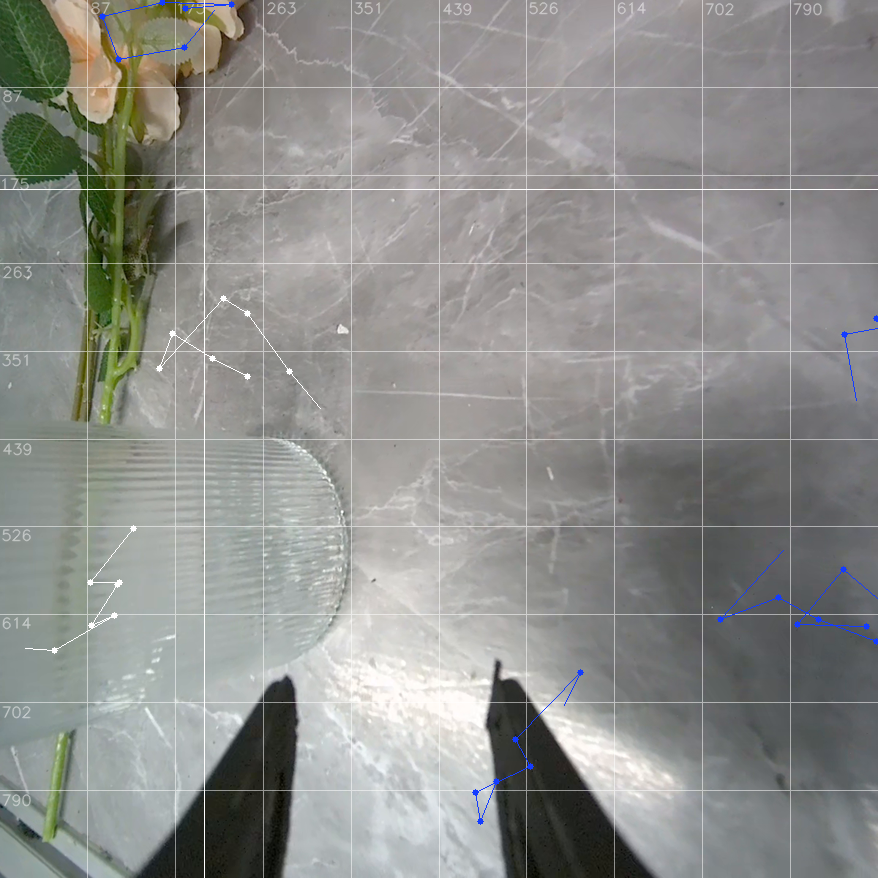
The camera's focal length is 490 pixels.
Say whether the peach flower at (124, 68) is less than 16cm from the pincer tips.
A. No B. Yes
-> A
